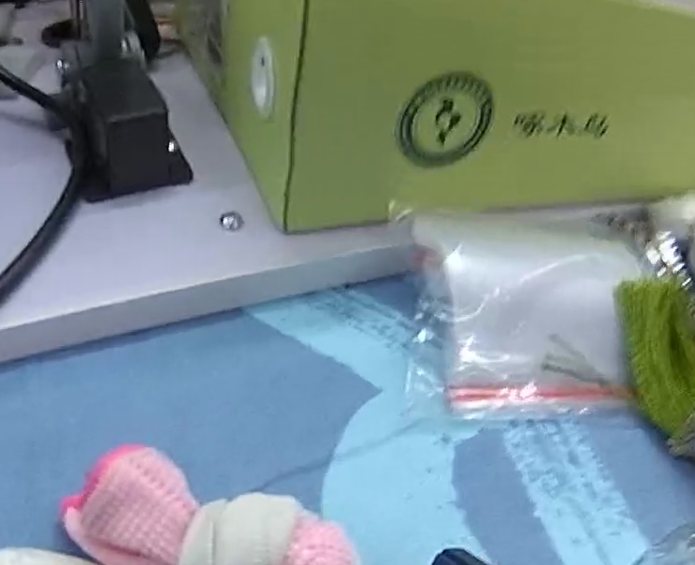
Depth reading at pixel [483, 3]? 18.6 cm
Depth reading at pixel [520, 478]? 19.0 cm
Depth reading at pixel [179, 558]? 12.5 cm
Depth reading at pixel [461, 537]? 17.3 cm
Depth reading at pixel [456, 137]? 21.8 cm
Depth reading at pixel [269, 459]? 17.8 cm
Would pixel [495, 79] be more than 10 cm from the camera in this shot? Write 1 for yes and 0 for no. 1
